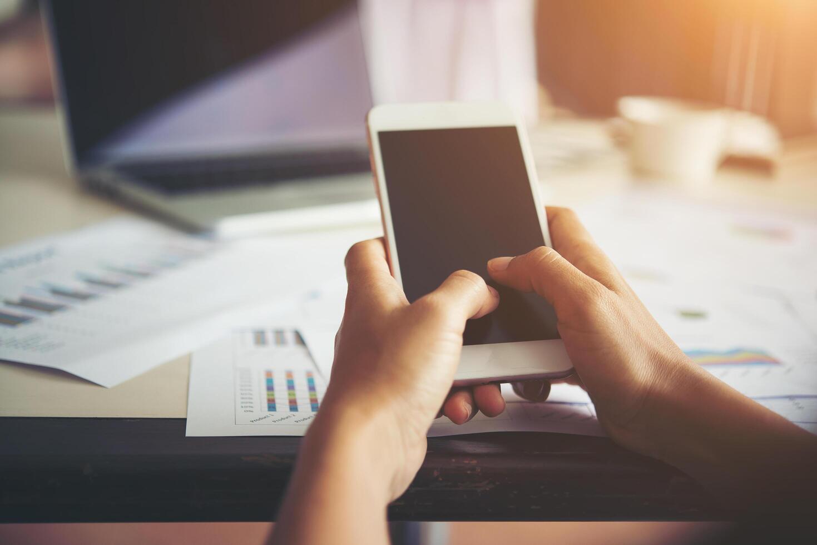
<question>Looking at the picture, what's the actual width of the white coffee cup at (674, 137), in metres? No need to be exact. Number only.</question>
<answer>0.08</answer>
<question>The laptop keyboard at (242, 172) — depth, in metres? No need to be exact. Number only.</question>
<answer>0.71</answer>
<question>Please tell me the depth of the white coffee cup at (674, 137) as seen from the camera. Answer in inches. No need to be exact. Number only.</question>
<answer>31</answer>
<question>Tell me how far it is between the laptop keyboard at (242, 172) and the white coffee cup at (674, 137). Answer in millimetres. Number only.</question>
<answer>401</answer>
